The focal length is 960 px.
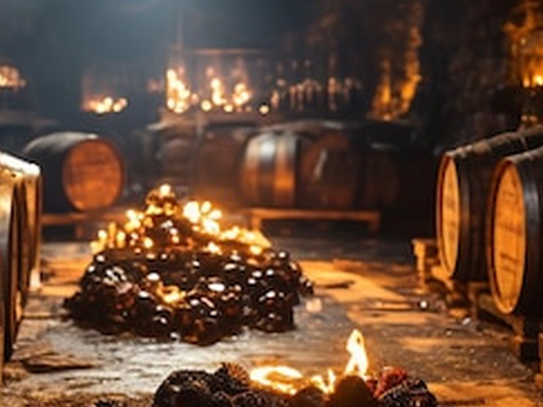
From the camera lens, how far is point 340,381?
3904 millimetres

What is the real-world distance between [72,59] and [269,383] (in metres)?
16.7

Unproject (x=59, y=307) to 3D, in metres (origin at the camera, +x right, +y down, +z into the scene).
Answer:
(-1.51, 0.74, 6.76)

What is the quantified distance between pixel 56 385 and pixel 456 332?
107 inches

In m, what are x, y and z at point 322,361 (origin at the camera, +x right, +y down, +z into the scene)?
(0.28, 0.87, 5.38)

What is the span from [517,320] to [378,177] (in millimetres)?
5520

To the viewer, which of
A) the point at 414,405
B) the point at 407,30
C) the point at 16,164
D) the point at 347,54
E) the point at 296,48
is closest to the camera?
the point at 414,405

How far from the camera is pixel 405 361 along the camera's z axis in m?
5.44

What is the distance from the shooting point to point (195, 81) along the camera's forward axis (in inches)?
796

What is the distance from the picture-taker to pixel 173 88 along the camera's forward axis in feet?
60.1

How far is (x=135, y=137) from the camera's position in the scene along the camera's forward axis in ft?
52.4

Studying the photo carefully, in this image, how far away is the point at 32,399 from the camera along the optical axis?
443 cm

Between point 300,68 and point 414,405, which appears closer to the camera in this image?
point 414,405

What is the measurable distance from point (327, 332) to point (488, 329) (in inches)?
40.5

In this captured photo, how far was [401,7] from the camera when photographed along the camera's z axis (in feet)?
47.5

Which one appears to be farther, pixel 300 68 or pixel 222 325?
pixel 300 68

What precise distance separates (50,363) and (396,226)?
679cm

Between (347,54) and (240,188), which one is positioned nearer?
(240,188)

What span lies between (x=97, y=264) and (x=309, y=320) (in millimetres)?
1562

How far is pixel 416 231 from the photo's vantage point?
11295 millimetres

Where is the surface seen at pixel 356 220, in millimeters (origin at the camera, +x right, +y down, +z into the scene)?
(958, 193, 11120)

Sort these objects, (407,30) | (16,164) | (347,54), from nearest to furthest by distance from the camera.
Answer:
(16,164), (407,30), (347,54)

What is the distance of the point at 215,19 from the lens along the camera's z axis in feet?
68.4
